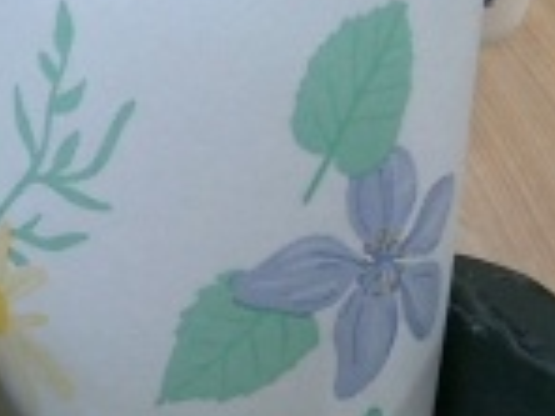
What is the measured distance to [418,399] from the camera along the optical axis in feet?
0.290

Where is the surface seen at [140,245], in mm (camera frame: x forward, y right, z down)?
(72, -12, 3)

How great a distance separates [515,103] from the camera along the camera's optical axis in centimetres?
29.9

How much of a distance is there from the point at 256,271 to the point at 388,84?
0.020 m

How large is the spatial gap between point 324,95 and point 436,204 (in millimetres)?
18

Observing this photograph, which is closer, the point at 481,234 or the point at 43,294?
the point at 43,294

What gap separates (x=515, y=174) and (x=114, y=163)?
0.224 metres

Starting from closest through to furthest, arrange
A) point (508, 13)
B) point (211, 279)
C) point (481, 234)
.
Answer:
point (211, 279) < point (481, 234) < point (508, 13)

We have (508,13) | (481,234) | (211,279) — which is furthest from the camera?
(508,13)

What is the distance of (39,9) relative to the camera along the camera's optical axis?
0.067 metres

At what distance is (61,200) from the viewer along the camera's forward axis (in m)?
0.071

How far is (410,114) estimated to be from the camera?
76 millimetres

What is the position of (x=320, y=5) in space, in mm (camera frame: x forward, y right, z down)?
(69, 3, -16)

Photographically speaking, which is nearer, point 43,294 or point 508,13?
point 43,294

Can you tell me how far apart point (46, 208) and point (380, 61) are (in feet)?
0.104

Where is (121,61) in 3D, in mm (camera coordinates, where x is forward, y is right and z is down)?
(67, -13, -12)

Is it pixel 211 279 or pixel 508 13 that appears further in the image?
pixel 508 13

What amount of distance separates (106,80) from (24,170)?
0.039 ft

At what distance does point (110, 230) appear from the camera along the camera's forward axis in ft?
0.234

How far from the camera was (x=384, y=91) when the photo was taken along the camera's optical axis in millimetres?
74

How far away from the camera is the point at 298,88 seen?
70 mm

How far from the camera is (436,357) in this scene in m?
0.091
